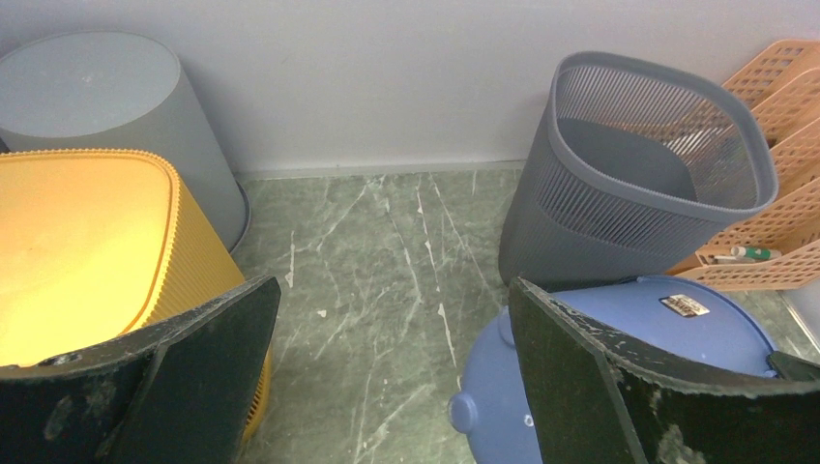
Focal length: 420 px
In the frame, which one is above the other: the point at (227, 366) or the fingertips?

The fingertips.

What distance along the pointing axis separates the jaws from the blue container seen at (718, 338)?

Approx. 0.091 metres.

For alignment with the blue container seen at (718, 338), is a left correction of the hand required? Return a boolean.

false

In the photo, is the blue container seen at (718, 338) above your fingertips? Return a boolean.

False.

